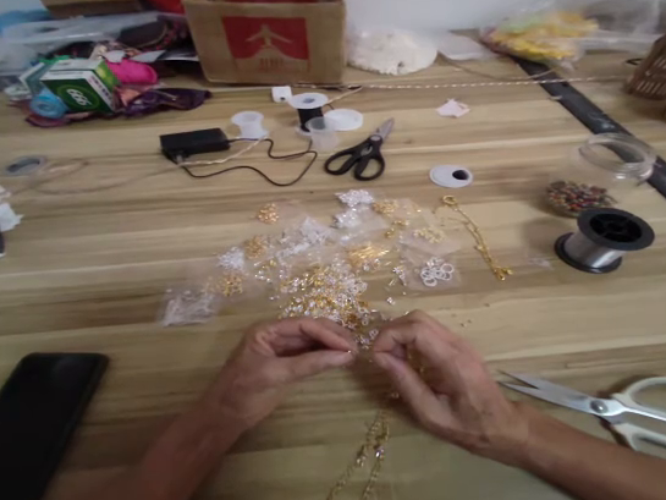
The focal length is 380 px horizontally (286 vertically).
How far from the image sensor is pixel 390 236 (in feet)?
1.441

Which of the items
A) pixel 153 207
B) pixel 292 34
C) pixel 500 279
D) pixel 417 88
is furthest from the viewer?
pixel 417 88

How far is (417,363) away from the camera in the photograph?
0.290 metres

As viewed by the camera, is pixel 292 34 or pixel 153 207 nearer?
pixel 153 207

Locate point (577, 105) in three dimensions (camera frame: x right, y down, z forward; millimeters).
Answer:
(421, -326, 584)

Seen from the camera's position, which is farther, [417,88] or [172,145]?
[417,88]

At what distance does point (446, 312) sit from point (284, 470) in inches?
8.11

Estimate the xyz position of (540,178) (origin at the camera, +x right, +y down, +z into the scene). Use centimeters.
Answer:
(28.4, -12.8, 49.0)

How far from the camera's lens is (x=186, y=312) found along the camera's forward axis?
0.407 metres

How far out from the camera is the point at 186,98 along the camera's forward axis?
66.9 centimetres

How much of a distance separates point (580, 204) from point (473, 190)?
0.412ft

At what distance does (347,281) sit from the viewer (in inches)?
16.12

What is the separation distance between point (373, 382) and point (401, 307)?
0.089 metres

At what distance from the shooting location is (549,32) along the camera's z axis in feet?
2.134

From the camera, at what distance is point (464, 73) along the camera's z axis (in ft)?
2.225

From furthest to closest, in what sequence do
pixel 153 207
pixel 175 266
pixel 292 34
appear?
pixel 292 34 > pixel 153 207 > pixel 175 266

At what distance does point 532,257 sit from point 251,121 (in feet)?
1.555

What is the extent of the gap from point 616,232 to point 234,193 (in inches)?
17.45

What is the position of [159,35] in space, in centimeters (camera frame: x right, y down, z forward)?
(-33.6, -54.6, 67.7)

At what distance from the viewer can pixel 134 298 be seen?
424mm

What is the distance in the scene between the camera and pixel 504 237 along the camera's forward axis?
0.433 m

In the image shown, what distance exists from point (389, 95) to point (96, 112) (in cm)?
52.1

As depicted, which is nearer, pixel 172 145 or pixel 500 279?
pixel 500 279
